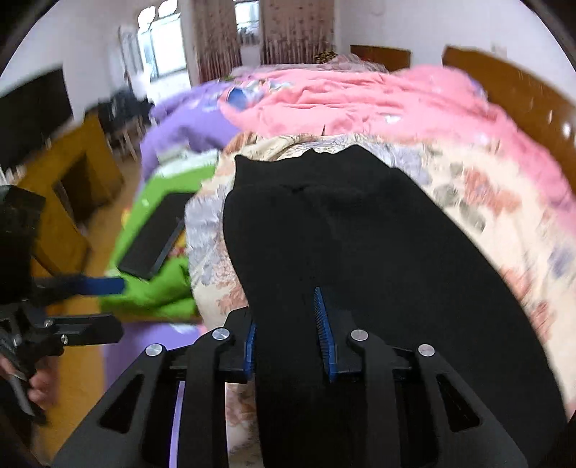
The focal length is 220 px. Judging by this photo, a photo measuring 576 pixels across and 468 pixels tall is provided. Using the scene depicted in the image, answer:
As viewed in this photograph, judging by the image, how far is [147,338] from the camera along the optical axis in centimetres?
21.5

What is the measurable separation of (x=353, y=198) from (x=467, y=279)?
4.13 inches

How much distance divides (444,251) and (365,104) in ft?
1.966

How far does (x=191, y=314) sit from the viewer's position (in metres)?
0.219

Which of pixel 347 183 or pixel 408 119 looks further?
pixel 408 119

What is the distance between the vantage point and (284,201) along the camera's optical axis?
15.2 cm

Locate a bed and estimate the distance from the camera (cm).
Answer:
(450, 104), 66.0 cm

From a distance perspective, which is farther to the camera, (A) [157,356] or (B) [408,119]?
(B) [408,119]

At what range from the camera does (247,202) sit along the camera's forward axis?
152mm

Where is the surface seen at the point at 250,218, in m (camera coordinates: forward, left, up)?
(0.143, 0.026, 0.013)

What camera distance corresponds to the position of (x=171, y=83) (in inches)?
118.16

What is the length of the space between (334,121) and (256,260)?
40.9 cm

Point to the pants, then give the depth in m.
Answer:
(360, 252), 0.132 m

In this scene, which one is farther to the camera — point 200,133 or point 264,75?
point 264,75

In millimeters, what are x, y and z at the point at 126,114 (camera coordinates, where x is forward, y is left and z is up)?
(1901, 2059, 1580)

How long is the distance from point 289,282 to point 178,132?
44.8 centimetres

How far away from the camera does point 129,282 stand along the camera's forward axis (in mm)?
229

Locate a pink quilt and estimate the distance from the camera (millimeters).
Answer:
(360,97), 577 millimeters

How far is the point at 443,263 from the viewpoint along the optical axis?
127 millimetres

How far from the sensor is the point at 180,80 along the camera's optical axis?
3.001 metres
